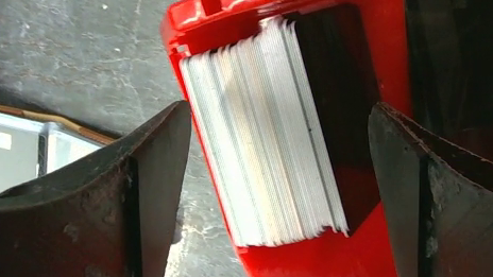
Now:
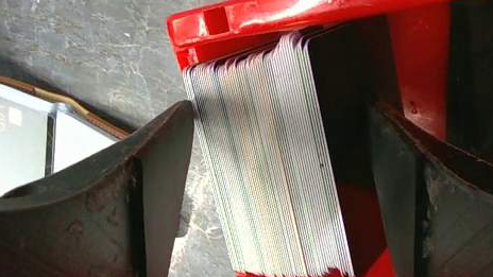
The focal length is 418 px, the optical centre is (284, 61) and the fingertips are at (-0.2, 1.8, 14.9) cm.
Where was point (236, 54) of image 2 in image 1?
[227, 42]
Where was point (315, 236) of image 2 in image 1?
[308, 199]
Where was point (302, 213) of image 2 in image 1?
[295, 180]
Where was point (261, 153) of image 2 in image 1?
[256, 129]
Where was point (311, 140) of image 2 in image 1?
[301, 112]
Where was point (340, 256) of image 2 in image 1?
[333, 214]
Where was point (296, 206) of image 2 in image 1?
[290, 174]
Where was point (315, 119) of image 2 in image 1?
[303, 92]
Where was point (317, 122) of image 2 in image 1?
[302, 94]
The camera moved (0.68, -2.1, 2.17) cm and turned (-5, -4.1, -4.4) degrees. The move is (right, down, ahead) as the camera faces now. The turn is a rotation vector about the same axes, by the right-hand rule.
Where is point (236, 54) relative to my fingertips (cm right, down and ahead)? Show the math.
In image 1: (227, 42)
Lens distortion: small
Without the rotation = (227, 42) rotated by (5, 4.1, 4.4) degrees = (260, 2)
Shift in y = 2 - 54 = -52 px
Pixels from centre = 2 - 61 = -59 px
Depth = (focal length * move down - pixels from centre * move ahead) / shift = (418 * (-2.1) - (-59) * 2.17) / (-52) = (-877.8 - (-128.03)) / (-52) = -749.77 / (-52) = 14.4 cm
Right of the camera = (x - centre x) * depth / focal length = (236 - 284) * 14.4 / 418 = -1.7 cm
Down from the camera = (y - centre y) * depth / focal length = (54 - 61) * 14.4 / 418 = -0.2 cm
From the fingertips = (right, down, depth) - fingertips = (-1.7, -0.2, 14.4) - (-0.2, 1.8, 14.9) = (-1.5, -2.0, -0.5) cm
Would the fingertips close on that exact spot? maybe
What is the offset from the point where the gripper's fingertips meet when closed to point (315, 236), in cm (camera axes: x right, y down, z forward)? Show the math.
In image 1: (308, 199)
Lens distortion: small
Without the rotation = (308, 199) rotated by (5, 4.1, 4.4) degrees = (328, 163)
Shift in y = 163 - 236 = -73 px
Pixels from centre = 163 - 61 = 102 px
Depth = (focal length * move down - pixels from centre * move ahead) / shift = (418 * (-2.1) - 102 * 2.17) / (-73) = (-877.8 - 221.34) / (-73) = -1099.14 / (-73) = 15.1 cm
Right of the camera = (x - centre x) * depth / focal length = (315 - 284) * 15.1 / 418 = 1.1 cm
Down from the camera = (y - centre y) * depth / focal length = (236 - 61) * 15.1 / 418 = 6.3 cm
From the fingertips = (right, down, depth) - fingertips = (1.1, 6.3, 15.1) - (-0.2, 1.8, 14.9) = (1.3, 4.5, 0.2) cm
Would the fingertips close on that exact spot? no
